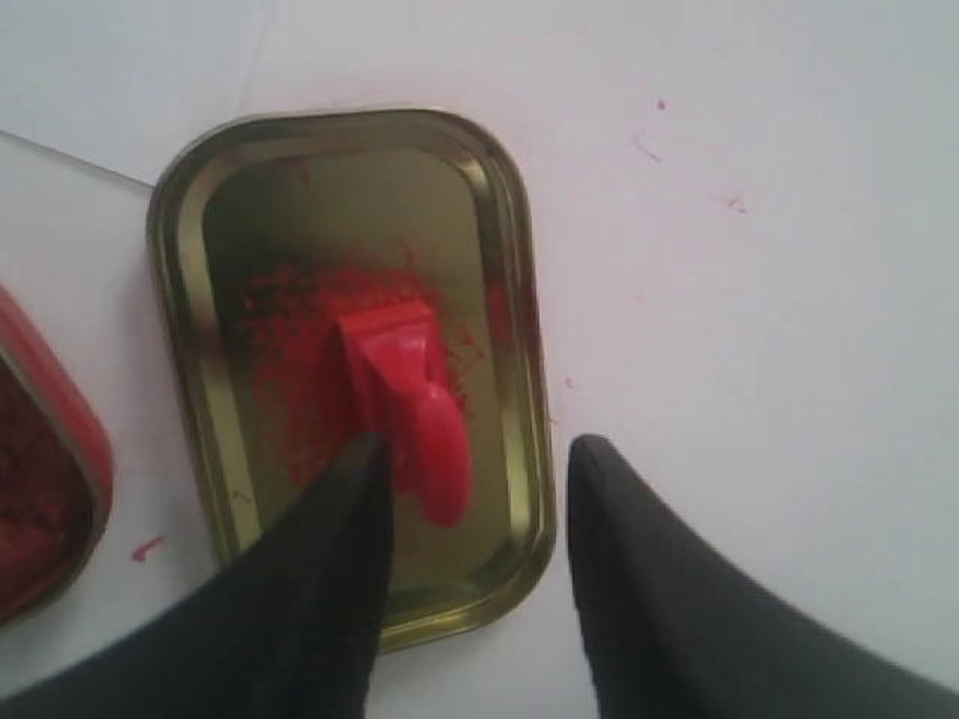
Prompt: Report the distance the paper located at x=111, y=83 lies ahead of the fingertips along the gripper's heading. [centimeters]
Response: 7.2

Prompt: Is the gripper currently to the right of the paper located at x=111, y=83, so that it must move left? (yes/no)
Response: yes

